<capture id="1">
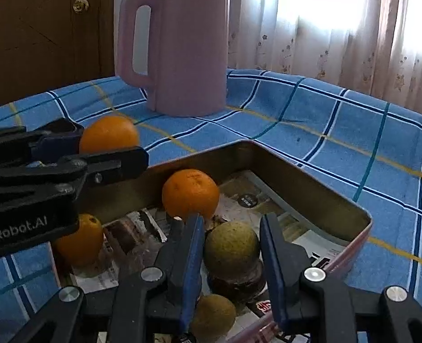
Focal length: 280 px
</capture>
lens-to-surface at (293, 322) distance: 6.3 centimeters
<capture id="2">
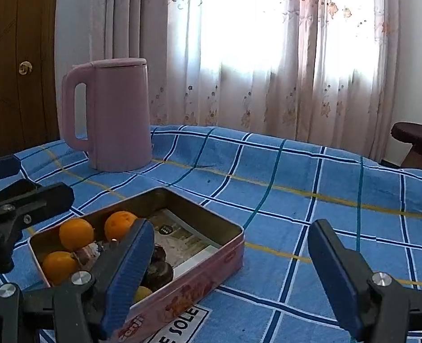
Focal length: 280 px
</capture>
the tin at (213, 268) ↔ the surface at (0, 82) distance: 112.0 centimeters
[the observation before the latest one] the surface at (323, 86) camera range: 41.4 centimeters
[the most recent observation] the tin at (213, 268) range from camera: 25.5 centimeters
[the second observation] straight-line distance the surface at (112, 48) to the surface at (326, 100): 135.6 centimeters
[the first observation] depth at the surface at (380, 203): 25.4 centimeters
